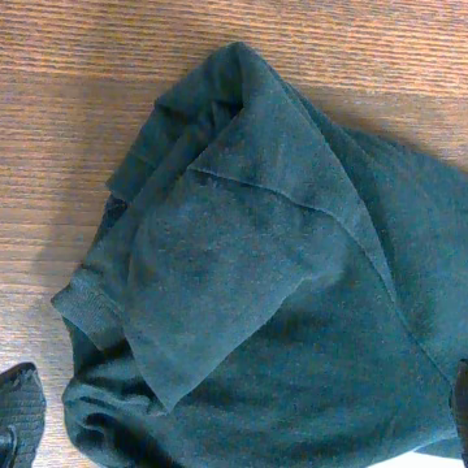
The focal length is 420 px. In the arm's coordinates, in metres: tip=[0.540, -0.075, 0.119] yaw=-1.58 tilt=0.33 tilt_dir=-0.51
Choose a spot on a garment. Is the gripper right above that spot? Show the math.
Garment: at (297, 310)
Spot straight below the gripper: (215, 279)
Error right in the picture ≈ 0.044 m
Error up in the picture ≈ -0.027 m
Picture right, in the arm's axes = (cos(yaw), sin(yaw)) = (cos(-1.58), sin(-1.58)) = (-0.009, -1.000)
Picture up, in the arm's axes = (-sin(yaw), cos(yaw)) = (1.000, -0.009)
Move = error right × picture right + error up × picture up = 0.044 × (-0.009, -1.000) + (-0.027) × (1.000, -0.009) = (-0.027, -0.044) m
Goal = tip + move = (0.540, -0.075) + (-0.027, -0.044) = (0.513, -0.119) m
Length of the move = √((-0.027)² + (-0.044)²) = 0.052 m
Lined up (within 0.02 m)? 0.052 ≥ 0.02, so no
